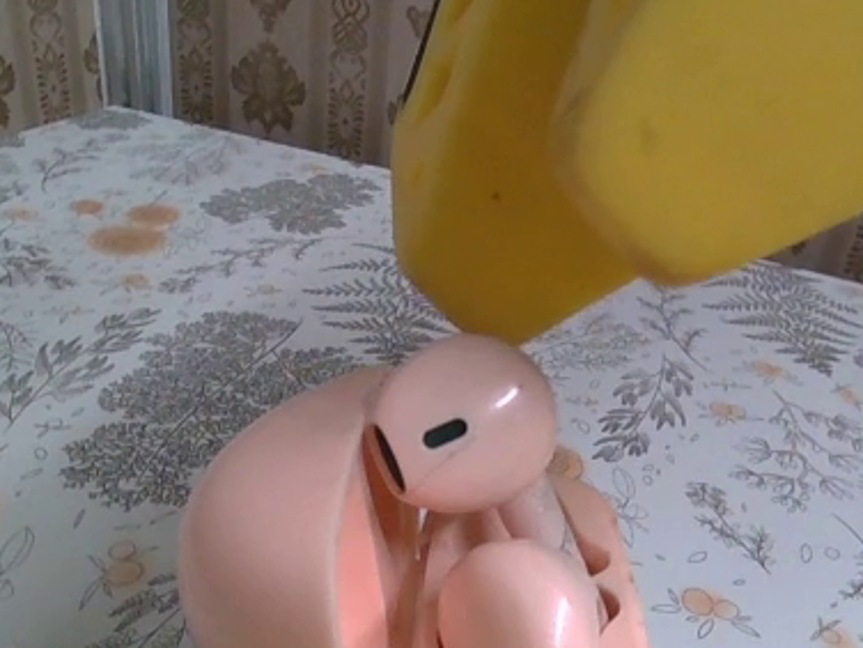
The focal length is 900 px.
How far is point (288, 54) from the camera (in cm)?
71.5
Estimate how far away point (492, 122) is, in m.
0.092
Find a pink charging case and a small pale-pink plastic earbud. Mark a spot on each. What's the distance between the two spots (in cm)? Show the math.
Pink charging case: at (311, 575), depth ≈ 6.0 cm
Small pale-pink plastic earbud: at (515, 605), depth ≈ 6.5 cm
Difference in the image plane ≈ 1.4 cm
Depth difference = 6.5 − 6.0 = 0.5 cm
Distance = √(difference in the image plane² + depth difference²) = √(1.4² + 0.5²) = 1.5 cm
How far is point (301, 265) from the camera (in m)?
0.500
